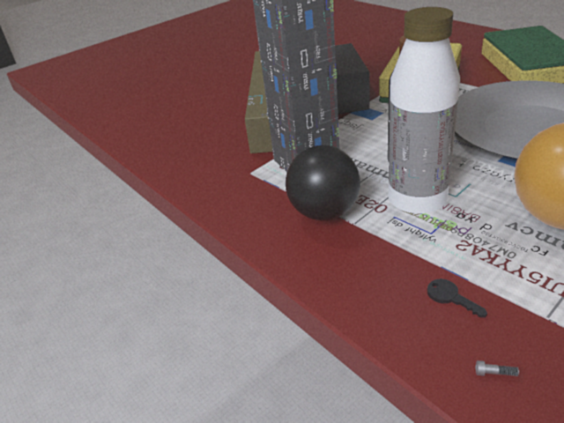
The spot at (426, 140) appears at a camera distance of 0.36 metres.
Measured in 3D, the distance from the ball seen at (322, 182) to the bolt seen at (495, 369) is 0.16 metres.
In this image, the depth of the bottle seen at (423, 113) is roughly 0.35 metres.
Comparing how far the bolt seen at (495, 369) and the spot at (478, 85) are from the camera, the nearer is the bolt seen at (495, 369).
